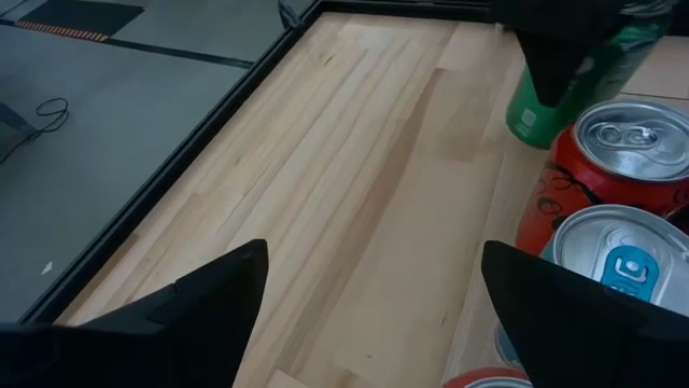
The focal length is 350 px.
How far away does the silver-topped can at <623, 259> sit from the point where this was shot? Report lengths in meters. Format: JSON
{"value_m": 0.127}
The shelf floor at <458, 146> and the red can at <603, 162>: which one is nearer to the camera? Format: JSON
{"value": "red can"}
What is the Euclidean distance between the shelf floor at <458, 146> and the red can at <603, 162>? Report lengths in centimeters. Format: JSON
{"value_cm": 24.0}
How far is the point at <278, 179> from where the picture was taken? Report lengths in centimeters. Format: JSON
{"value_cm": 42.4}
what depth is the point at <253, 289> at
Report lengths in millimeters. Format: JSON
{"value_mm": 94}
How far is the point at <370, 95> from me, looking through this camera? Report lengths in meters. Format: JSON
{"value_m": 0.480}
